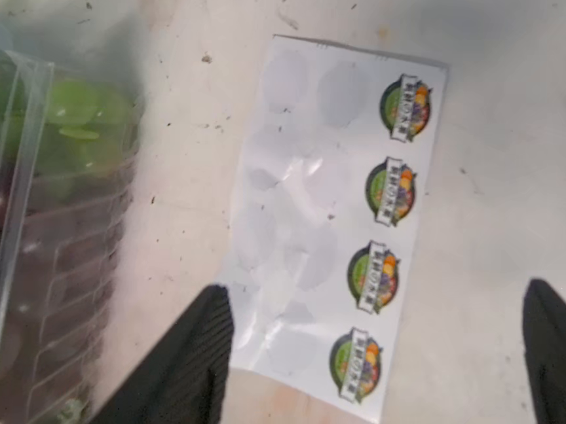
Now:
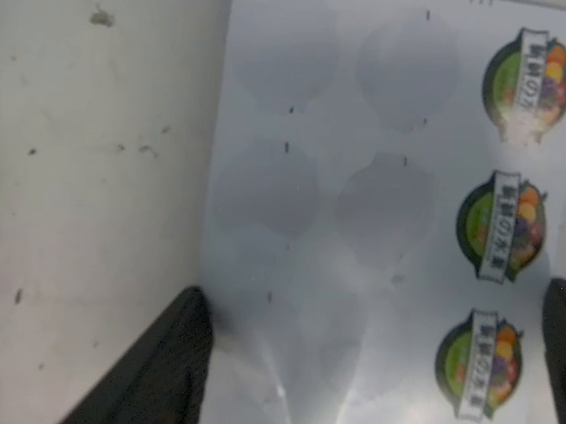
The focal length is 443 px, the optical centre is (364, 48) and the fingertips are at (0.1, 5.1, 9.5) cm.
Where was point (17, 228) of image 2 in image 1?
[157, 163]
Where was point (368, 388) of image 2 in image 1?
[310, 280]
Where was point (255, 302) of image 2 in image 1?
[254, 209]
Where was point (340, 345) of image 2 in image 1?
[296, 250]
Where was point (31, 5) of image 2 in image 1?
[178, 51]
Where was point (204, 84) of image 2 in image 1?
[247, 95]
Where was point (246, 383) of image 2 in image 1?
[244, 256]
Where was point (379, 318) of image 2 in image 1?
[319, 238]
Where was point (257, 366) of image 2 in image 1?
[250, 245]
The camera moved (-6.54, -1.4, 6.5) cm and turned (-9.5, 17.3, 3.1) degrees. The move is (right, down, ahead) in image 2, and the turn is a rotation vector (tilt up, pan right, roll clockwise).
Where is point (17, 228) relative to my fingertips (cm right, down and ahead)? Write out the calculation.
In image 1: (157, 163)
Lens distortion: small
With the camera's turn undone = (157, 163) rotated by (9.5, -17.3, -3.1) degrees = (-21, 120)
Shift in y = 120 - 228 = -108 px
Pixels from centre = 120 - 48 = 72 px
Depth = (focal length · move down - pixels from centre · move ahead) / shift = (443 · (-1.4) - 72 · 6.5) / (-108) = (-620.2 - 468) / (-108) = -1088.2 / (-108) = 10.1 cm
Right of the camera ≈ -7.9 cm
Down from the camera ≈ 3.8 cm
From the fingertips = (right, down, depth) - fingertips = (-7.9, 3.8, 10.1) - (0.1, 5.1, 9.5) = (-8.0, -1.3, 0.6) cm
Between the fingers? no
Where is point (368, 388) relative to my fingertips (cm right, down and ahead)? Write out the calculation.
In image 1: (310, 280)
Lens distortion: small
With the camera's turn undone = (310, 280) rotated by (9.5, -17.3, -3.1) degrees = (185, 213)
Shift in x = 185 - 368 = -183 px
Pixels from centre = 185 - 364 = -179 px
Depth = (focal length · move right - pixels from centre · move ahead) / shift = (443 · (-6.54) - (-179) · 6.5) / (-183) = (-2897.22 - (-1163.5)) / (-183) = -1733.72 / (-183) = 9.5 cm
Right of the camera ≈ 0.1 cm
Down from the camera ≈ 6.8 cm
From the fingertips = (right, down, depth) - fingertips = (0.1, 6.8, 9.5) - (0.1, 5.1, 9.5) = (0.0, 1.7, 0.0) cm
Between the fingers? maybe
